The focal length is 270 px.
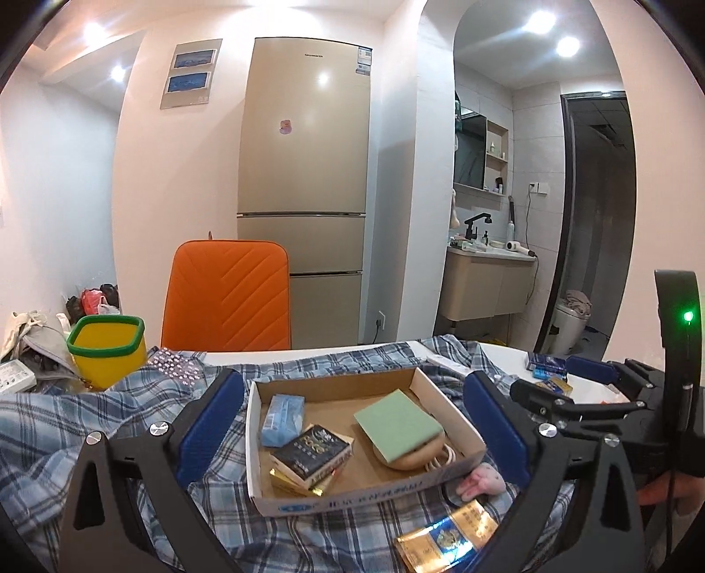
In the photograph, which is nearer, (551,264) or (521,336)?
(551,264)

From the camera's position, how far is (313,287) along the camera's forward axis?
112.2cm

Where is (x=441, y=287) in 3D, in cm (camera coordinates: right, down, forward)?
(48.5, -3.7, 140.5)

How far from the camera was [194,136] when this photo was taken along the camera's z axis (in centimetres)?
115.8

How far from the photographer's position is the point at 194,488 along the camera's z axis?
0.576 ft

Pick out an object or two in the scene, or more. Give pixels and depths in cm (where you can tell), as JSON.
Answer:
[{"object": "gold carton", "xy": [445, 538]}, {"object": "green sponge", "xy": [397, 421], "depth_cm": 28.5}, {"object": "blue tissue pack", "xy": [282, 412], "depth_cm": 29.3}, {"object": "yellow bin", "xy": [108, 348]}, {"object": "small pink-and-white plush", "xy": [483, 481], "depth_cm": 20.3}, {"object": "dark carton", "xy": [311, 450], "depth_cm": 22.2}]

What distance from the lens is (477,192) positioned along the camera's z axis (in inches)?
69.80

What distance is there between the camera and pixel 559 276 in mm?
1575

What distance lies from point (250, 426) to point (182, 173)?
1.526m

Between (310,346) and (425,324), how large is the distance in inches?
25.40

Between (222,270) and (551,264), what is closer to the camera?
(222,270)

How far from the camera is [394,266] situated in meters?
1.428

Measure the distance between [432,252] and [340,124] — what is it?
75.8 centimetres

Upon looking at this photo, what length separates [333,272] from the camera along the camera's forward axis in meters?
1.127

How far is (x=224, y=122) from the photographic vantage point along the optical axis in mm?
1185

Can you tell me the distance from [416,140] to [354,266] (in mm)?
688

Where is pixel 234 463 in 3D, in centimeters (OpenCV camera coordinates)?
(-13.0, 19.0, 23.9)

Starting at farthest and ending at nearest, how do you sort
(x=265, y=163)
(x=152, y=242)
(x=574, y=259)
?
1. (x=574, y=259)
2. (x=152, y=242)
3. (x=265, y=163)
